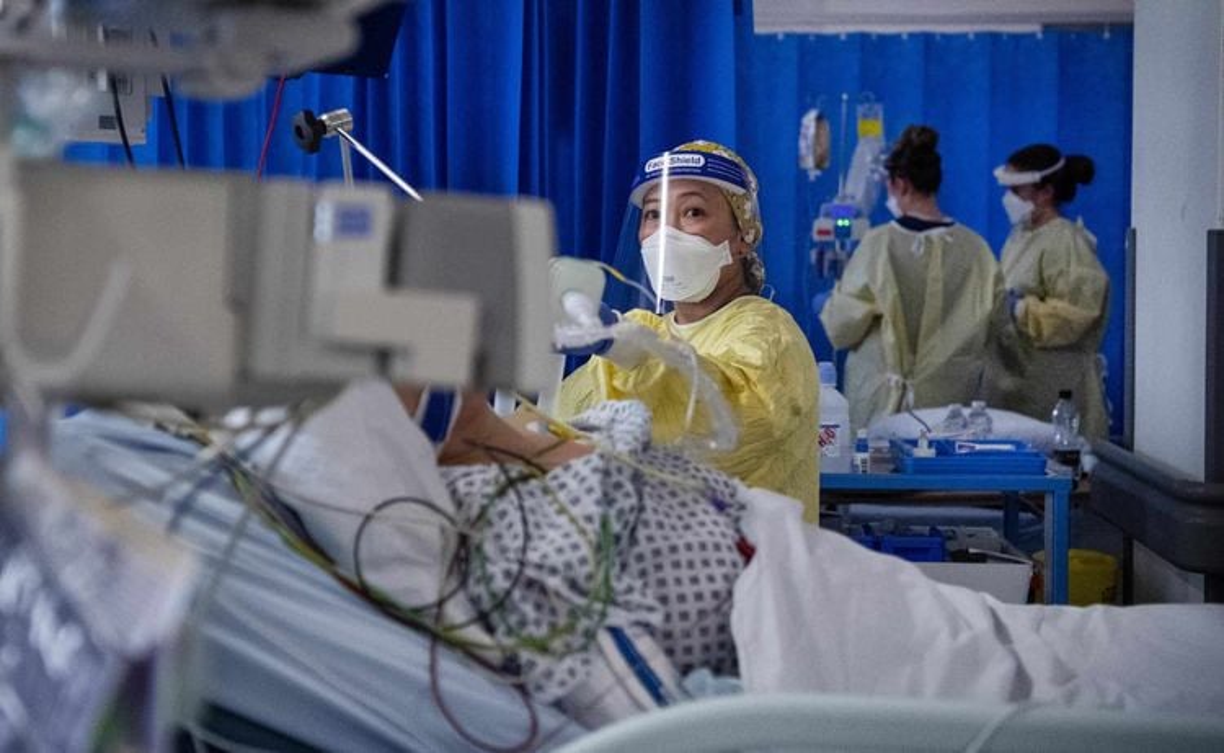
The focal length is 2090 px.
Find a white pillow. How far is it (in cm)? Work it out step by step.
Pixel: (364, 481)
Opposite edges: (315, 412), (478, 637)
Size in the image = √((478 − 315)² + (637 − 412)²) = 278 px
Actual size ≈ 33.5 cm
Distance from the camera = focal length × actual size / size in the image = 2090 × 33.5 / 278 = 251.9 cm
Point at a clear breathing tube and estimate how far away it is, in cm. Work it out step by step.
Pixel: (668, 356)
Opposite edges: (565, 296), (738, 435)
Size in the image = √((738 − 565)² + (435 − 296)²) = 222 px
Actual size ≈ 29.8 cm
Distance from the camera = focal length × actual size / size in the image = 2090 × 29.8 / 222 = 280.5 cm
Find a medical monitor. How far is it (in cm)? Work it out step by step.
Pixel: (270, 286)
Opposite edges: (5, 286), (544, 291)
Size in the image = √((544 − 5)² + (291 − 286)²) = 539 px
Actual size ≈ 46.6 cm
Distance from the camera = focal length × actual size / size in the image = 2090 × 46.6 / 539 = 180.7 cm
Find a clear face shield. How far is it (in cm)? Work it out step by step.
Pixel: (681, 227)
Opposite edges: (635, 307), (725, 152)
Size in the image = √((725 − 635)² + (307 − 152)²) = 179 px
Actual size ≈ 30.6 cm
Distance from the camera = focal length × actual size / size in the image = 2090 × 30.6 / 179 = 357.3 cm
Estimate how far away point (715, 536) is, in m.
2.627
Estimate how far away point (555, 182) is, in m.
4.407
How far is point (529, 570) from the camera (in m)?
2.502
